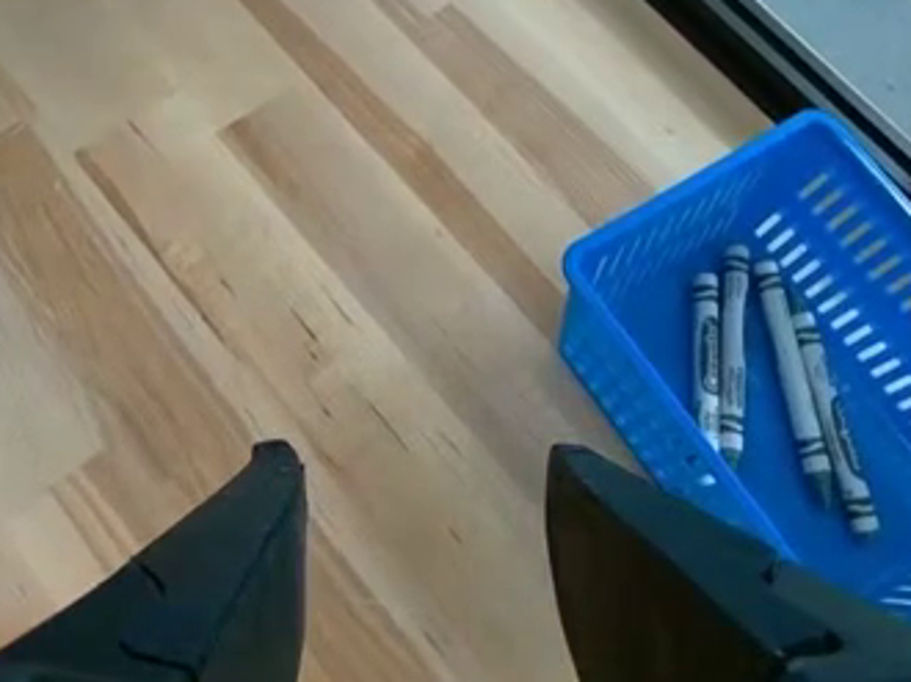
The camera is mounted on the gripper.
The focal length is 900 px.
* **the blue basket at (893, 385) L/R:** right
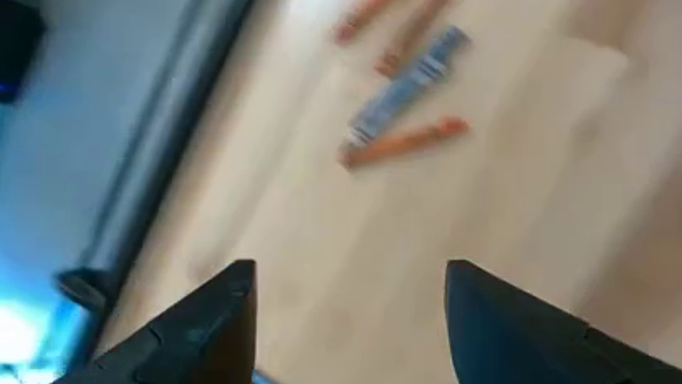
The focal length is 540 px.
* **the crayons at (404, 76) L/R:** right
